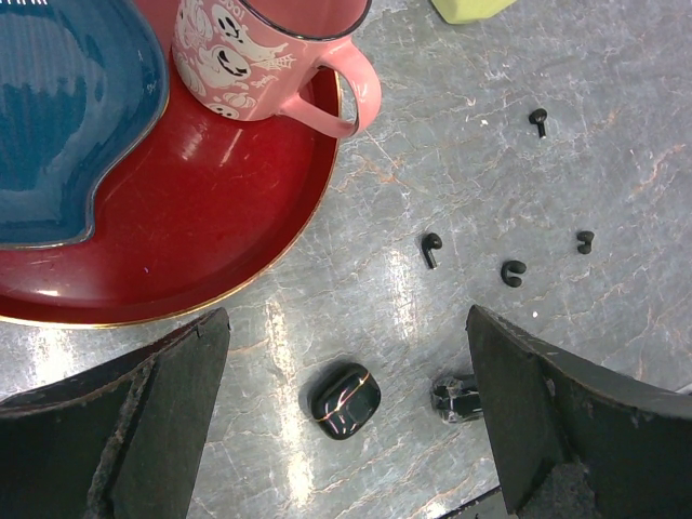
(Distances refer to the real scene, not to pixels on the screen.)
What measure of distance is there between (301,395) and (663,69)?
681mm

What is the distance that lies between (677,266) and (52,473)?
28.51 inches

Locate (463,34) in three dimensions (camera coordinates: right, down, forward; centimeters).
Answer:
(11.0, -22.5, 41.7)

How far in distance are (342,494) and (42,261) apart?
0.852 ft

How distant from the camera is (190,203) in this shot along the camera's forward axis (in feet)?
0.917

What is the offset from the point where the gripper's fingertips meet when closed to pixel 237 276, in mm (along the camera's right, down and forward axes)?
(-73, -9, 128)

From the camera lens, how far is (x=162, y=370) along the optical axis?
9.8 cm

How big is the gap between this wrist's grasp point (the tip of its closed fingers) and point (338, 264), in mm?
186

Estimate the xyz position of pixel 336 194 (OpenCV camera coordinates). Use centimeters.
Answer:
(-1.2, -5.3, 33.7)

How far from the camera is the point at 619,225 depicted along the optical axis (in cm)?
52.4

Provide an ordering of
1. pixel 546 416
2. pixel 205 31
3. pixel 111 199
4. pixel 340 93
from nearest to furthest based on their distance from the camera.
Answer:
pixel 546 416 → pixel 205 31 → pixel 111 199 → pixel 340 93

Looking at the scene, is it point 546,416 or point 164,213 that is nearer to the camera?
point 546,416

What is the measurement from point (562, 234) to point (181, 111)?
402mm

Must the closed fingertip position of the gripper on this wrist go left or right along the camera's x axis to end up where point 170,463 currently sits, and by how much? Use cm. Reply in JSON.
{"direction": "left", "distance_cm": 4.3}

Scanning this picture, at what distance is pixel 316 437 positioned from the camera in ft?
1.035

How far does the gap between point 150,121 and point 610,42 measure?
0.578 m

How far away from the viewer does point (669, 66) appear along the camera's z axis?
61.5cm

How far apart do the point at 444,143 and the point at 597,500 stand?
0.360m

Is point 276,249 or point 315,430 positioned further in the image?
point 315,430

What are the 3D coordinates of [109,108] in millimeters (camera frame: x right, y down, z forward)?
(-138, -87, 240)

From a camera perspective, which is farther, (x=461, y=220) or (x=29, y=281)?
(x=461, y=220)

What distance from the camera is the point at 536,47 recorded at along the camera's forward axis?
47.0 cm

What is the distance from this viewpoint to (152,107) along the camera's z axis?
0.801ft

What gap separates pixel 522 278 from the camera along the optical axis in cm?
43.4

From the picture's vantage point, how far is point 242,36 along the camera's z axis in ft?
0.662

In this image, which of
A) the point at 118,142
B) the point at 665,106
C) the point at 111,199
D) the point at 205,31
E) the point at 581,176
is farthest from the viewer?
the point at 665,106

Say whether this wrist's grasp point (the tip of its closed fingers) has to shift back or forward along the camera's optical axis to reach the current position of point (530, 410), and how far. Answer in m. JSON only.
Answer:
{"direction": "back", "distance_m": 0.053}
